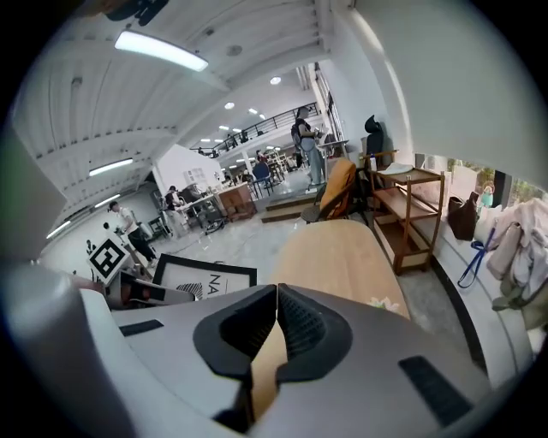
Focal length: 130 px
The point at 346,261 appears at a camera distance of fifty centimetres.
Of the point at 198,221 and the point at 395,224, the camera is farther from the point at 198,221.
In the real scene, the point at 198,221 and the point at 346,261 are separated by four hundred seven centimetres, point to point.
The distance separating the point at 318,162 and the point at 224,258 is roughly two hundred thirty-six centimetres.
The point at 295,199 and the point at 395,224 are one hundred sixty-eight centimetres apart.
